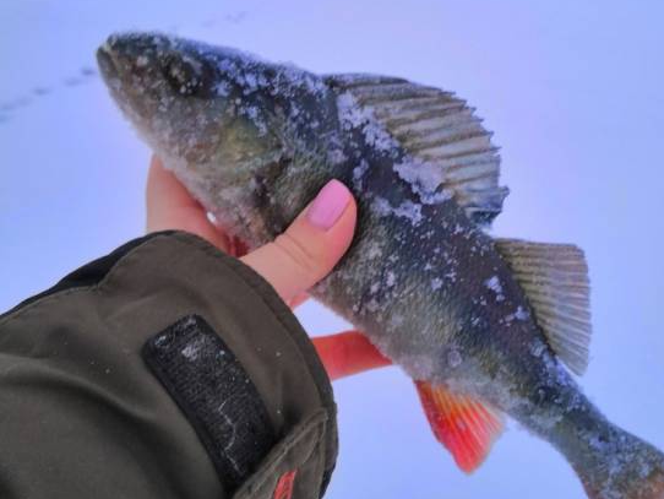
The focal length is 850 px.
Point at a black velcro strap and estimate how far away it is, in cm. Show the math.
Location: (213, 395)
Edges: (170, 325), (255, 467)
Size in the image = √((255 − 170)² + (467 − 325)²) = 165 px
Actual size ≈ 5.0 cm
Depth = focal length × actual size / size in the image = 850 × 5.0 / 165 = 25.8 cm
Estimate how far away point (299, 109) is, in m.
0.342
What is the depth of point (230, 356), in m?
0.266
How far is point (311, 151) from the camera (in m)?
0.340
